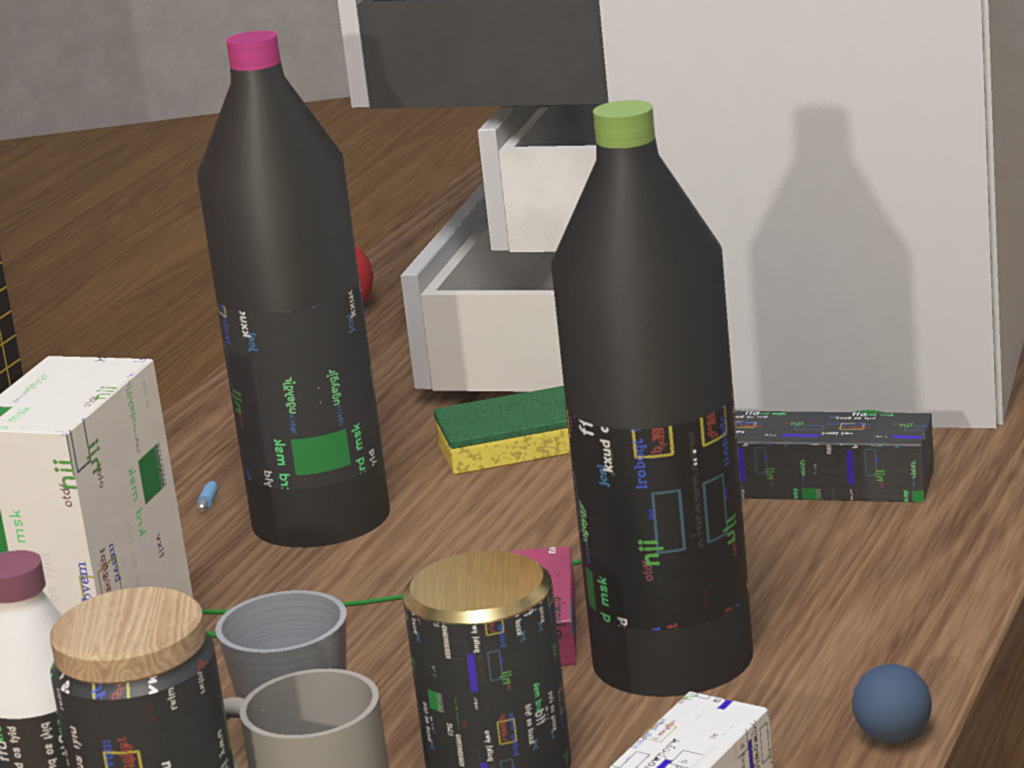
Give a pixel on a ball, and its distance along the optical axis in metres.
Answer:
(891, 703), 1.274 metres

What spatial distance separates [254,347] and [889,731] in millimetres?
471

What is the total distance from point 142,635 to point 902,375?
65.0 centimetres

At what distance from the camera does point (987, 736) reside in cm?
254.0

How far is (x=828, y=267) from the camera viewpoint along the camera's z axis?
162.9cm

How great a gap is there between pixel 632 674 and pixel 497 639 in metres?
0.148

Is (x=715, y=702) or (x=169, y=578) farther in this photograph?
(x=169, y=578)

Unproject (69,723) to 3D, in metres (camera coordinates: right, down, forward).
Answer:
(-0.201, 0.154, 1.167)

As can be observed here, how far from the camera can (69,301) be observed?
403.9 cm

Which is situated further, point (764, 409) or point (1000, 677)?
point (764, 409)

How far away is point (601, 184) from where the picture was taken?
50.69 inches

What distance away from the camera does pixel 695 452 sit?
1.316 meters

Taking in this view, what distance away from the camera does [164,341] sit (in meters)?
3.826

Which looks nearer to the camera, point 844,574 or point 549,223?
point 844,574

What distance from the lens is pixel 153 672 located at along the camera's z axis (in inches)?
45.30

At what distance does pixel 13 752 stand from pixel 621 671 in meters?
0.332

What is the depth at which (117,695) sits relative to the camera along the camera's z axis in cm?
114.9

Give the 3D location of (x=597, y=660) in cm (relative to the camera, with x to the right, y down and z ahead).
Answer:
(4.6, 14.9, 138.6)
